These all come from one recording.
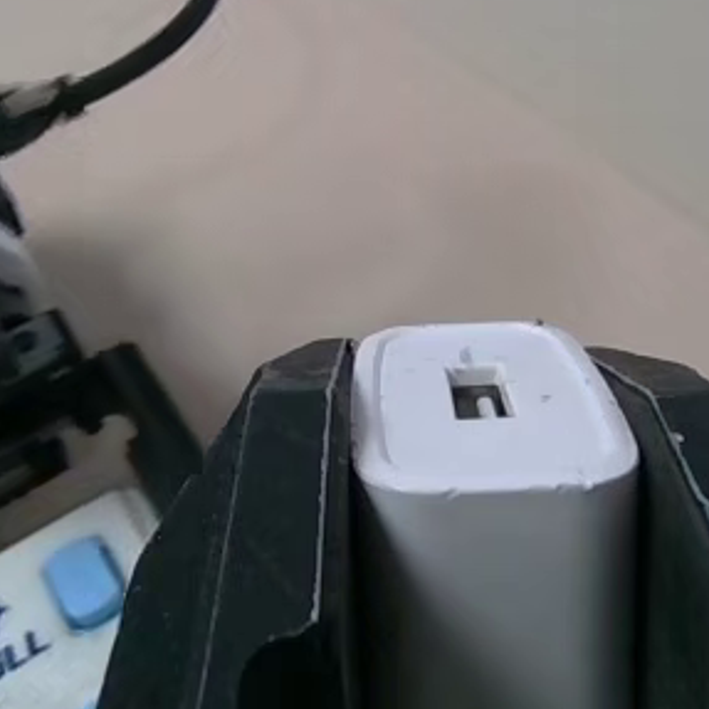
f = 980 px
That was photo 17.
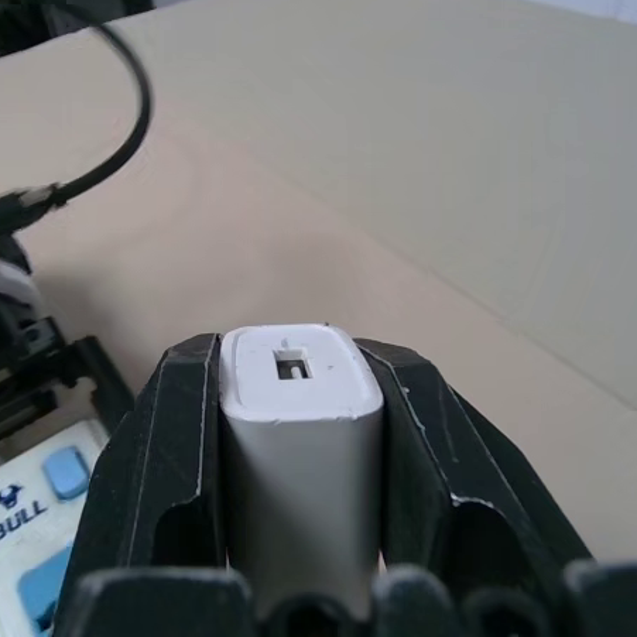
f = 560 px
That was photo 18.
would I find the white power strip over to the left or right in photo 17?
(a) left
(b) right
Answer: (a) left
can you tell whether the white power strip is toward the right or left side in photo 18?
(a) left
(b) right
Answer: (a) left
